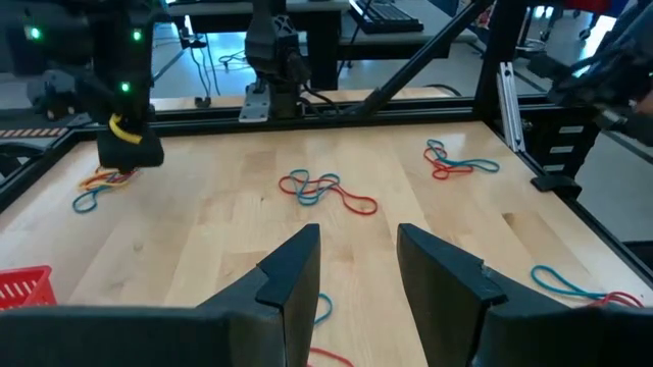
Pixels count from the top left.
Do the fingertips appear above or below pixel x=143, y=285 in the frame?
above
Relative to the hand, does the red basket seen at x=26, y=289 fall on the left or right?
left
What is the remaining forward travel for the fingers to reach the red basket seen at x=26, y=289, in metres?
0.137
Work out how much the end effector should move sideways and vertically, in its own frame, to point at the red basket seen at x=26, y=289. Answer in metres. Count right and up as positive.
(-0.271, -0.123)
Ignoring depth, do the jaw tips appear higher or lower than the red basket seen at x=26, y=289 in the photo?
higher
